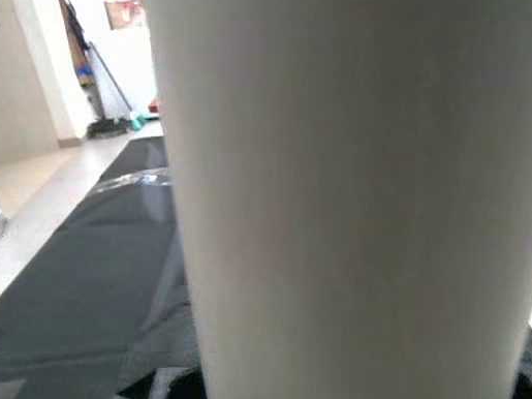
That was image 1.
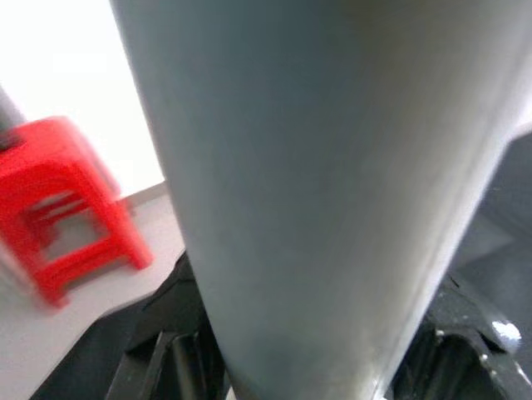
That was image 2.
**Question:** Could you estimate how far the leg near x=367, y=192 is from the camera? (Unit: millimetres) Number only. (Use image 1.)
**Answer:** 41

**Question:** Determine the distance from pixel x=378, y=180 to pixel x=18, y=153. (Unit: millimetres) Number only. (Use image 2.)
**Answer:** 976

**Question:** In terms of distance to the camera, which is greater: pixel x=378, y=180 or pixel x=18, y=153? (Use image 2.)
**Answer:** pixel x=18, y=153

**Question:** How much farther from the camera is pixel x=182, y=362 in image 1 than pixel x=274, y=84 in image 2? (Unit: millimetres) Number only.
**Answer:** 31

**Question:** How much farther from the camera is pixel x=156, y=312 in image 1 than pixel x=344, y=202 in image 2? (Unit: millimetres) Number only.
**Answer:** 283

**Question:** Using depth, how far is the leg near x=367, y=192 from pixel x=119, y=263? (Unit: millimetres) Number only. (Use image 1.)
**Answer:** 386

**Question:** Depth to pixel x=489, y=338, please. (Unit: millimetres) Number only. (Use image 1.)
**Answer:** 52

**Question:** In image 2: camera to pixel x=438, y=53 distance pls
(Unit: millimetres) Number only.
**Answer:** 32

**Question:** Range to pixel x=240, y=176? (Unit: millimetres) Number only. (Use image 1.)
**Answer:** 44

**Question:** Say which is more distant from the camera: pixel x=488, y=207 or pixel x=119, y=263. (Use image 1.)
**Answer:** pixel x=119, y=263

